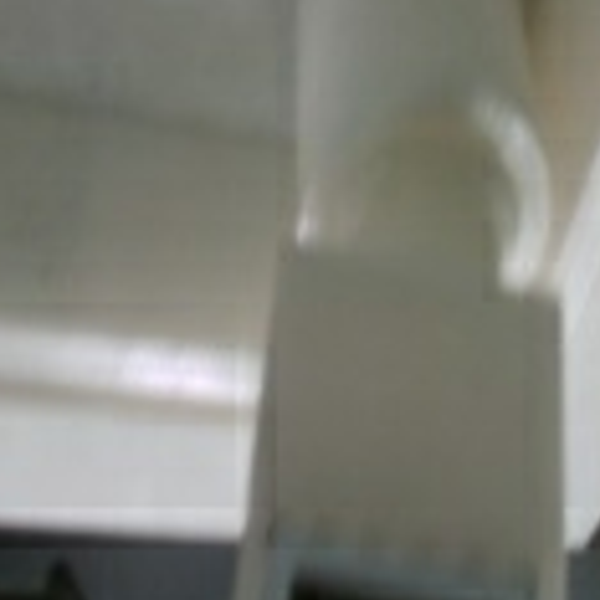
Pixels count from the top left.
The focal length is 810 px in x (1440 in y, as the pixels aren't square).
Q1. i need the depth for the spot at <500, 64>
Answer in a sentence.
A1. Measured from the camera, the spot at <500, 64> is 9.9cm away.

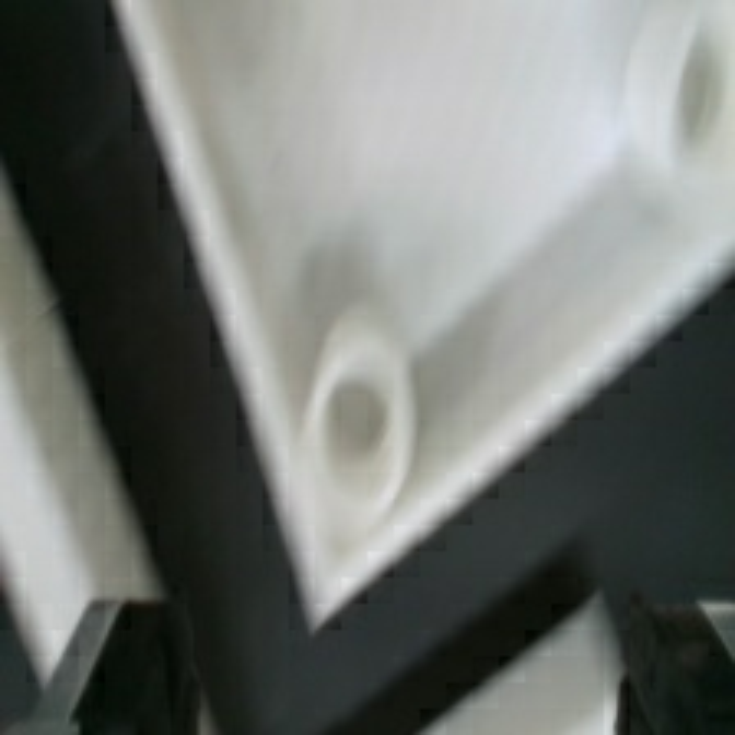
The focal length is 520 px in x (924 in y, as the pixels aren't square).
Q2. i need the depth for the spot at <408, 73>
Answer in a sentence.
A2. Measured from the camera, the spot at <408, 73> is 17.3cm away.

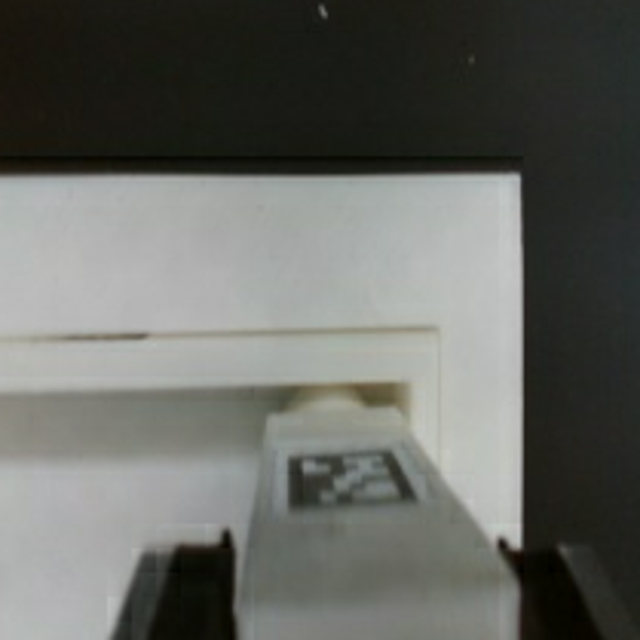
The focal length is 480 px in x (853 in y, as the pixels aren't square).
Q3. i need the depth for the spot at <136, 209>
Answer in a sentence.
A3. Measured from the camera, the spot at <136, 209> is 10.9cm away.

